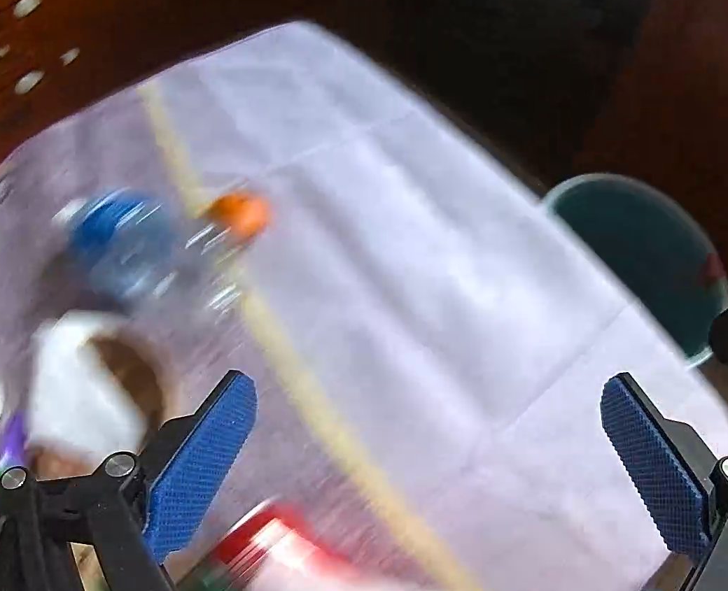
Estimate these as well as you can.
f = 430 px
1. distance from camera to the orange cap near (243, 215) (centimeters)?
29.0 cm, roughly.
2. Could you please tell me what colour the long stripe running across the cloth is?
Pale yellow
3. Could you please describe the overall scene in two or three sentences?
A gripper with two blue-padded fingers is above a table covered with a pale cloth, and the picture is blurred by motion. A clear plastic bottle, a white and brown object and a red, shiny object lie towards the left and bottom of the view. A round, open bin stands beside the table on the right, against a dark background.
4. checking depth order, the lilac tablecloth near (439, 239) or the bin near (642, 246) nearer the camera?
The lilac tablecloth is closer.
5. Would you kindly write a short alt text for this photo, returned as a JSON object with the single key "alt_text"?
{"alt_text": "Blurry view past two gripper fingers of a cloth-covered table with a clear bottle and other items, beside a round bin"}
